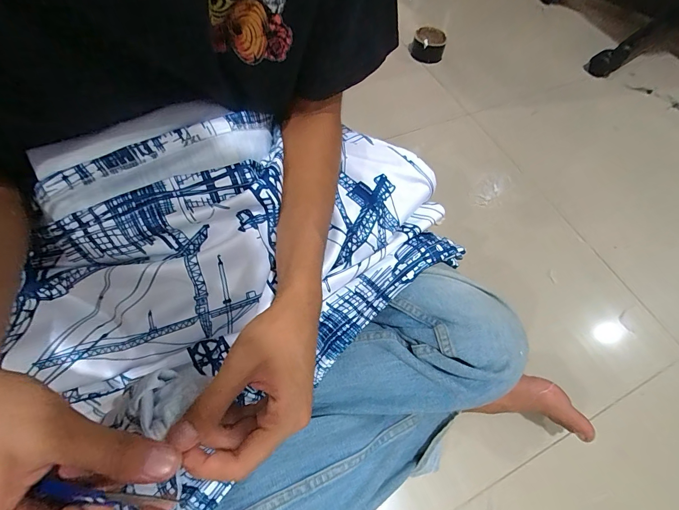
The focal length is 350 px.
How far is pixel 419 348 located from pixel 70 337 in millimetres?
328

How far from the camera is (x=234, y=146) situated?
1.158 ft

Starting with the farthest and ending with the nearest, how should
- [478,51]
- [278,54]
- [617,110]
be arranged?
[478,51], [617,110], [278,54]

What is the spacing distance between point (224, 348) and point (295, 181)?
0.19 metres

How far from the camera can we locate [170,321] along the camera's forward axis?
0.32 metres

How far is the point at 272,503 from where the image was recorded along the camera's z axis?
0.32 metres

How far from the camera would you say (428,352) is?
36.9cm

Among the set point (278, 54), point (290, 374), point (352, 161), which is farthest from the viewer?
point (352, 161)

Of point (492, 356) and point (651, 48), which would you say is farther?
point (651, 48)

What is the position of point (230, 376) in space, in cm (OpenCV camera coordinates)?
(-7.3, 8.1, 23.2)

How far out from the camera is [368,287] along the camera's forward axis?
403 mm

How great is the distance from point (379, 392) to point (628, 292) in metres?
0.51

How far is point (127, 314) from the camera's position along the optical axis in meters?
0.31

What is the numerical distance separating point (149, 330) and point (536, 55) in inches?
61.04

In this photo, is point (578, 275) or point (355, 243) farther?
point (578, 275)

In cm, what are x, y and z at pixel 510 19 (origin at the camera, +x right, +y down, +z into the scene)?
(70.2, -96.9, 142.8)

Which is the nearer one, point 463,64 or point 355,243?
point 355,243

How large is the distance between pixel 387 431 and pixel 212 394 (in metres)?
0.24

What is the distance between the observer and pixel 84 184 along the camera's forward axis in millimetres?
313

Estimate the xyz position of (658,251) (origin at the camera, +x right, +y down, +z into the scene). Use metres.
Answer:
(0.924, -0.010, 1.007)

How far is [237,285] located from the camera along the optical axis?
1.095 feet

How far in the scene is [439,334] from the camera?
0.37 meters

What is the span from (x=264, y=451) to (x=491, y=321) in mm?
268
